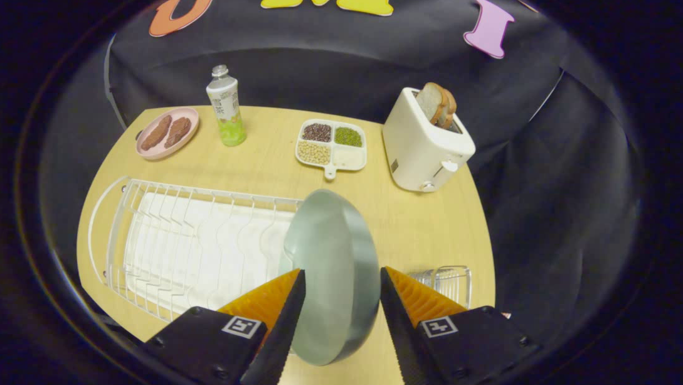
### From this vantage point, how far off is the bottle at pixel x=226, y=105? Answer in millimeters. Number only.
310

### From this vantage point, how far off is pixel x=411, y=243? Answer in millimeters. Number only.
377

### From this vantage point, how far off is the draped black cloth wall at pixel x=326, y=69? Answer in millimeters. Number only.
463

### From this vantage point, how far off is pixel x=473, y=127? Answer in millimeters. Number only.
633

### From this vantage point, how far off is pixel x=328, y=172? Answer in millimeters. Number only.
415

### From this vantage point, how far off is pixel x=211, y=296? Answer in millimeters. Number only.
232

